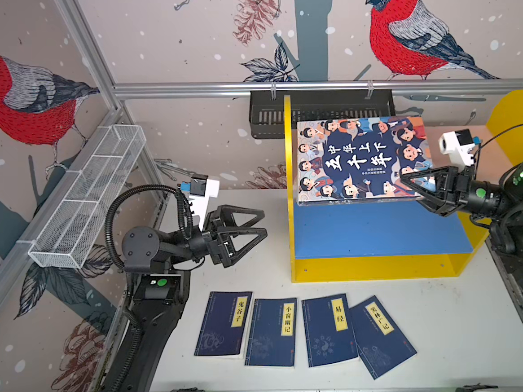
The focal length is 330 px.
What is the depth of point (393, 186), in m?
0.559
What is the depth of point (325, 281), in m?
0.985
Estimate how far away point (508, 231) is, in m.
0.501
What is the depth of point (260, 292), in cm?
96.3
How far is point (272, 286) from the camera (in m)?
0.974
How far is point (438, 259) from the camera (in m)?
1.024
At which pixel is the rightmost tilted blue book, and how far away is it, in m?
(379, 340), 0.858 m
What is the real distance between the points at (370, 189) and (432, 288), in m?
0.559
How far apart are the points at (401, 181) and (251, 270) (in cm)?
60.3
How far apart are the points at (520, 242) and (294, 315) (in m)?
0.586
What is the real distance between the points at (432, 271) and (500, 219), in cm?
48.3
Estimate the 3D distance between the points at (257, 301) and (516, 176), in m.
0.698
